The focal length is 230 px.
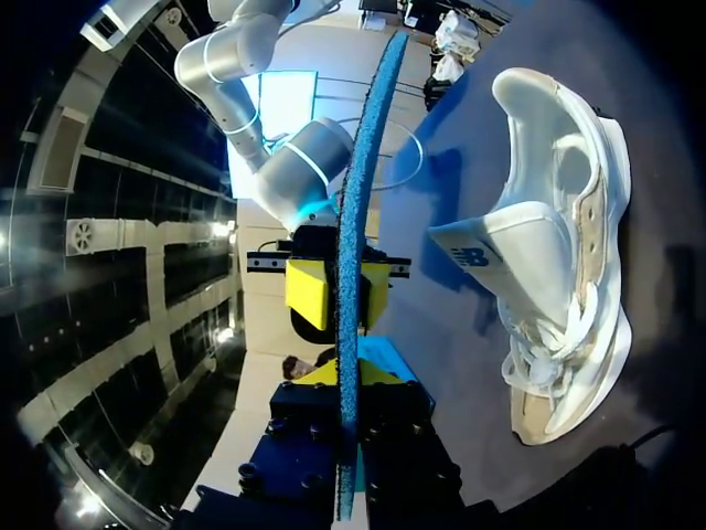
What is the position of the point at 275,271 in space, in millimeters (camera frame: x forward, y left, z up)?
(186, 62, -1)

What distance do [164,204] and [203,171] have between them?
133.8cm

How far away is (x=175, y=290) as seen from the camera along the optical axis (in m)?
3.84

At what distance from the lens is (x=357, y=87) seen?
5.925 feet

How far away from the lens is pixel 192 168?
3784 mm

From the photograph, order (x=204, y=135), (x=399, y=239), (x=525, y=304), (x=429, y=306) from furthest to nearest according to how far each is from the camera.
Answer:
1. (x=204, y=135)
2. (x=399, y=239)
3. (x=429, y=306)
4. (x=525, y=304)

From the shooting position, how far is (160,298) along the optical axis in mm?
3362

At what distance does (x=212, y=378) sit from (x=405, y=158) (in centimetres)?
671.6

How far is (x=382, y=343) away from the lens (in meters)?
0.66

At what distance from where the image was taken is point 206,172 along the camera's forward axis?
4.30m

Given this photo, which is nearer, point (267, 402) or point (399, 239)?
point (399, 239)

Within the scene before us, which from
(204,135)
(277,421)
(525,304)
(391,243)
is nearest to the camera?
(277,421)

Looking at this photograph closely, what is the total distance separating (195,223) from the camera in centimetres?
432.7

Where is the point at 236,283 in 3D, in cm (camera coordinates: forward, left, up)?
(613.1, 328.0, -36.7)

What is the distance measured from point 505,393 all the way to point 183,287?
17.828ft

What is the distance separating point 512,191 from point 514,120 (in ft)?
0.19

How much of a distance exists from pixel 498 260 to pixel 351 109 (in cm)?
234.6

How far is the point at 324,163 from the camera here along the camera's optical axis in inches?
12.21

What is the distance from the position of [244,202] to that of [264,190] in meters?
2.00

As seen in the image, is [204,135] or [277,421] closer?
[277,421]

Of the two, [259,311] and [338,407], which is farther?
[259,311]

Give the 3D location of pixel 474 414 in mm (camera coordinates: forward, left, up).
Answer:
(245, -172, -201)

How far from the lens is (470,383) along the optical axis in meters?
0.28
